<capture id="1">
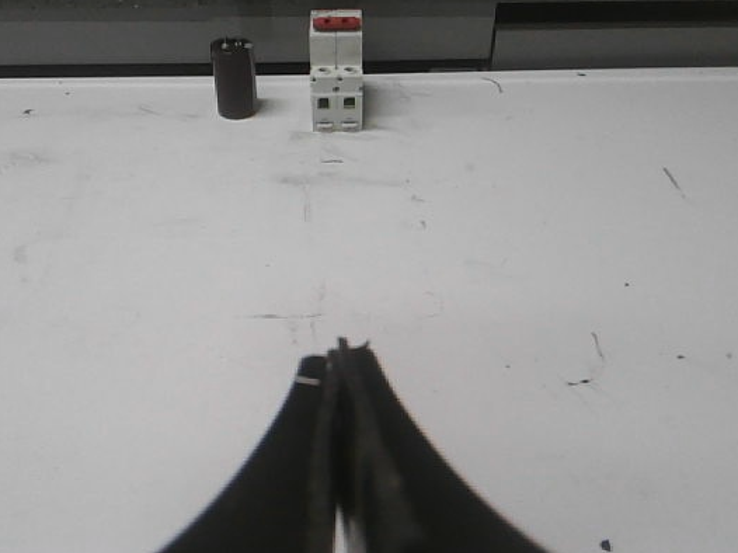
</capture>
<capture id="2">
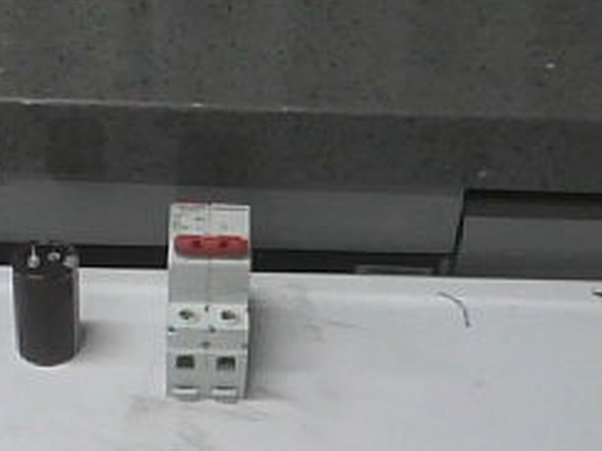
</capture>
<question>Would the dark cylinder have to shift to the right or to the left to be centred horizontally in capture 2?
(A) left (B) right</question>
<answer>(B) right</answer>
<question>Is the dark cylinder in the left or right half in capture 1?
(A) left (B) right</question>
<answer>(A) left</answer>
